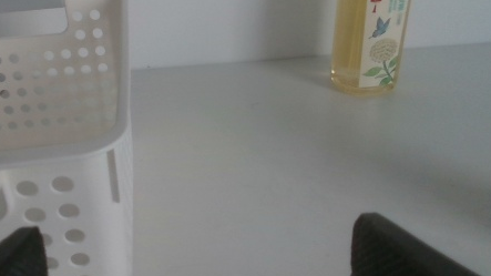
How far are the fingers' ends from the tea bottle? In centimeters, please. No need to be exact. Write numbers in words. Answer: Forty-two centimetres.
